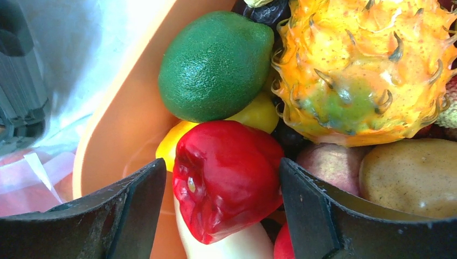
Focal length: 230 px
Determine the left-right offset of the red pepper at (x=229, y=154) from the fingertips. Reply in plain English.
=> The side offset from the fingertips to the red pepper at (x=229, y=154) works out to 0.004 m to the right.
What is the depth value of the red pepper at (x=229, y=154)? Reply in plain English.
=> The range from the camera to the red pepper at (x=229, y=154) is 0.130 m.
